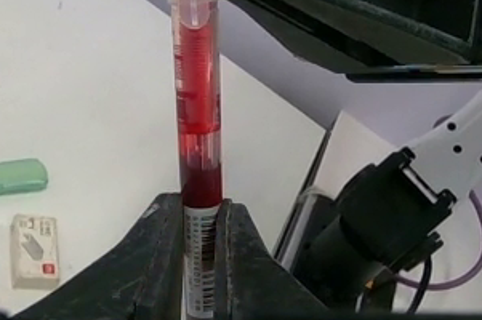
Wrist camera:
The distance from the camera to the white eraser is 17.9 inches.
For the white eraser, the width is 1.2 inches.
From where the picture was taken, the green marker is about 19.0 inches away.
